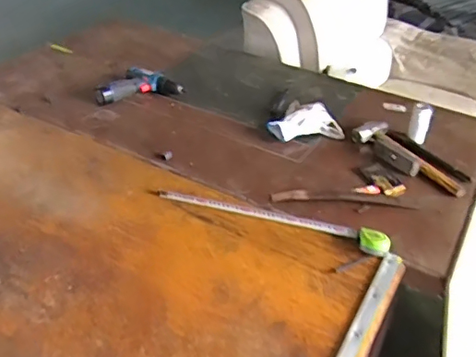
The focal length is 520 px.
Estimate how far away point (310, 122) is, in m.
1.335
